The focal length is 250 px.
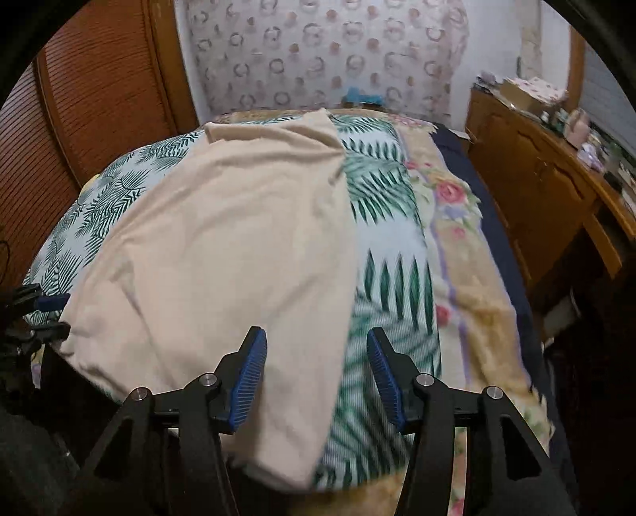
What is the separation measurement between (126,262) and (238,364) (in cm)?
14.7

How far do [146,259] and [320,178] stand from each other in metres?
0.157

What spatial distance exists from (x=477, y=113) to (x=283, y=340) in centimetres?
204.9

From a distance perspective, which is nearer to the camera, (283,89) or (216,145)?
(216,145)

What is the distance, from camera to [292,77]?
1.496 metres

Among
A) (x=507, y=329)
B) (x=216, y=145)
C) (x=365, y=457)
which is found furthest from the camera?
(x=507, y=329)

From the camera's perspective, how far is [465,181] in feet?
2.156

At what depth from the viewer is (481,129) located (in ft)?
4.100

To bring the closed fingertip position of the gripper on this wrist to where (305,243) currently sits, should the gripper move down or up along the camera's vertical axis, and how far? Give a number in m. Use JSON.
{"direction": "up", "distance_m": 0.054}

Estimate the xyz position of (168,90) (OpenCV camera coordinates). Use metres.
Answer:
(-0.848, -1.036, 0.926)

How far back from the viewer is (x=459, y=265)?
17.79 inches

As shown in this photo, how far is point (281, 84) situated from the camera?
154.6 centimetres

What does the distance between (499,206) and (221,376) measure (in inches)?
63.42

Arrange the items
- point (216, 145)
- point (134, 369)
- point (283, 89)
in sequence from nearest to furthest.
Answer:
point (134, 369) → point (216, 145) → point (283, 89)

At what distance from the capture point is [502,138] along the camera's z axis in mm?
1002

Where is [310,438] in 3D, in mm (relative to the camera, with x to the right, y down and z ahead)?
(-3, 74, 91)

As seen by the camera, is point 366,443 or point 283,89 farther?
point 283,89

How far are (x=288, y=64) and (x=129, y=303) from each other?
207.0 centimetres

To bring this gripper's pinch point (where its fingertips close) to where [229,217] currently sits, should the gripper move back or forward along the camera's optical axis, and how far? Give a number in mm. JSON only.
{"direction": "forward", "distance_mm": 44}

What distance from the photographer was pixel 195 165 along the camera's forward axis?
0.687ft

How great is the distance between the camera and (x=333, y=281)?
140 mm

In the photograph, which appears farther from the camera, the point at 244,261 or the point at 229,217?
the point at 229,217

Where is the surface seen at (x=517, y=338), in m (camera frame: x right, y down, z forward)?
(0.383, 0.129, 0.340)

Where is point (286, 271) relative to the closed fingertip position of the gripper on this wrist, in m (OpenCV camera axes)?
(-0.019, -0.036, 0.014)

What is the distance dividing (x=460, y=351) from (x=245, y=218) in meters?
0.370

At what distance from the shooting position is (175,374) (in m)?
0.108

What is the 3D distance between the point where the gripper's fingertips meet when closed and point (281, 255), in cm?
5.6
